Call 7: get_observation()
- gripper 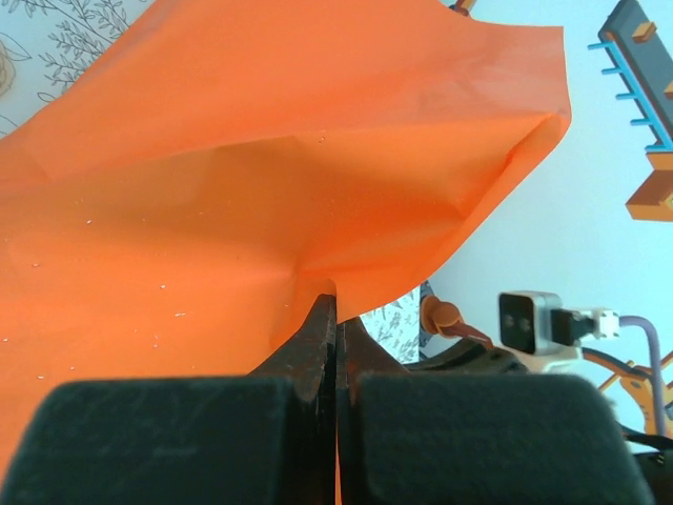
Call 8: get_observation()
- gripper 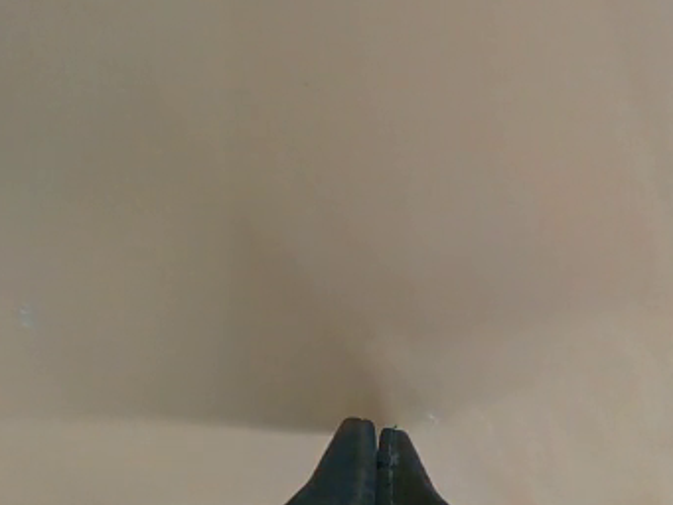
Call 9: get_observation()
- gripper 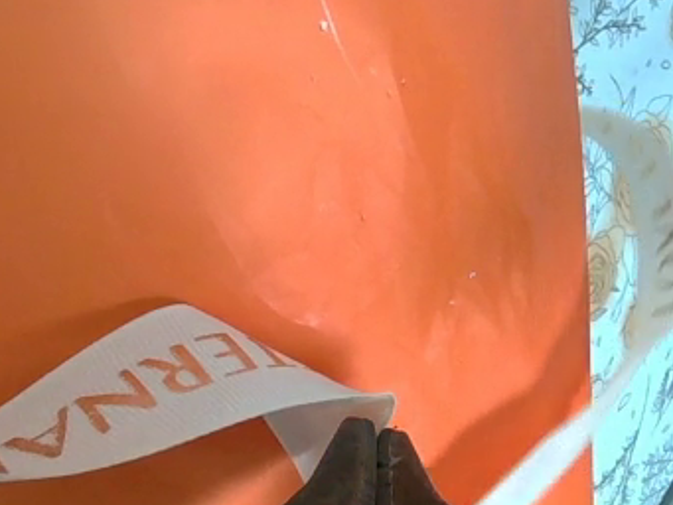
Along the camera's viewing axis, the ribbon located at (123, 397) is 14 cm out.
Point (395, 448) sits 12 cm from the camera.
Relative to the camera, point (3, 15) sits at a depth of 13 cm.
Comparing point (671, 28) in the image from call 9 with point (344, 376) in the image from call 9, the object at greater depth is point (671, 28) in the image from call 9.
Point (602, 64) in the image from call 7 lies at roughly 47 cm from the camera.
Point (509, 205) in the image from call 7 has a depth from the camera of 57 cm.
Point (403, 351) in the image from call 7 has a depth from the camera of 59 cm.
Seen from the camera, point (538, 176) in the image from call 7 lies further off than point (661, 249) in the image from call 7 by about 7 cm.
